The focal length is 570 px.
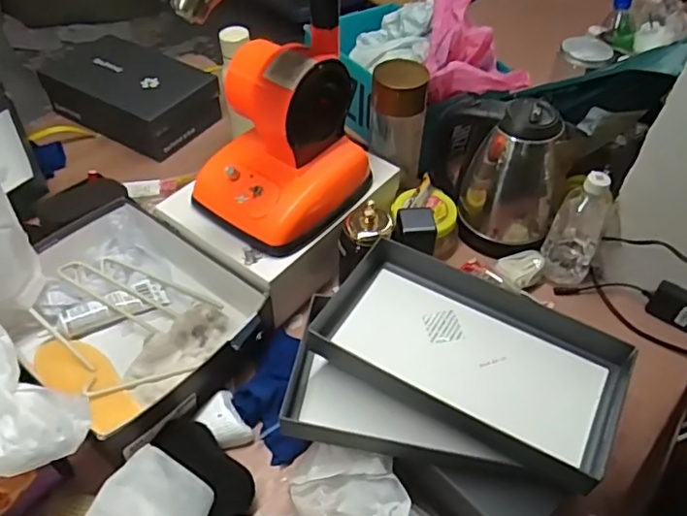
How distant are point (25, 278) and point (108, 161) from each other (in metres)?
0.421

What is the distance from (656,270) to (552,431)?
0.324 m

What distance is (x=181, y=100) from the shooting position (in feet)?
3.364

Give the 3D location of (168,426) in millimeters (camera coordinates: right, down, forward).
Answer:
(-203, 196, 663)

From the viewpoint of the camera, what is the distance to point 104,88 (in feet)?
3.440

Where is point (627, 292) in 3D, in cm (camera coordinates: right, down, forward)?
(41.8, 5.1, 84.0)

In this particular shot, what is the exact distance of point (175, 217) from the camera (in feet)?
2.615

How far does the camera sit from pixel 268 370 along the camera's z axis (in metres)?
0.749

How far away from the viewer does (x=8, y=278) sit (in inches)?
27.89

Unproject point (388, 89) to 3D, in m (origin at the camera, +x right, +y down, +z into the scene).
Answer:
(0.064, -0.240, 0.814)

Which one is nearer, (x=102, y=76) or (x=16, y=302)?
(x=16, y=302)

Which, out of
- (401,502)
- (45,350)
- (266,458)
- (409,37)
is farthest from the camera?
(409,37)

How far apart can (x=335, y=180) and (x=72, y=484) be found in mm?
487

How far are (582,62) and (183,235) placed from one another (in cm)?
71.8

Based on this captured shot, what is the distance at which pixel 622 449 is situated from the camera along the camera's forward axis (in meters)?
0.686

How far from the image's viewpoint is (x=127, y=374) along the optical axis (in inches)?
29.15

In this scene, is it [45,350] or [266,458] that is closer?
[266,458]

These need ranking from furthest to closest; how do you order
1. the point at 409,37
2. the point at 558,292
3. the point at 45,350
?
the point at 409,37, the point at 558,292, the point at 45,350

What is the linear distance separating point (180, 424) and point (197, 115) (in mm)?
612

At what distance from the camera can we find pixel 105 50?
3.718ft

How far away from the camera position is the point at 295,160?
74.0 cm

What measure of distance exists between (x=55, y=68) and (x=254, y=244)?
2.108ft

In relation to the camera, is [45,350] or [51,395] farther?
[45,350]
